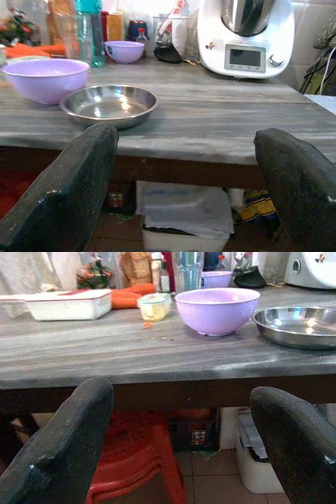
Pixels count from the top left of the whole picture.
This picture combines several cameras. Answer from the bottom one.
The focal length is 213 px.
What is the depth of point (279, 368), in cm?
26.8
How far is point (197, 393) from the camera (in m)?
0.29
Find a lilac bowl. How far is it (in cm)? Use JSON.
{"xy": [216, 310], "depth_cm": 31.3}
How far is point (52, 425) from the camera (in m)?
0.06
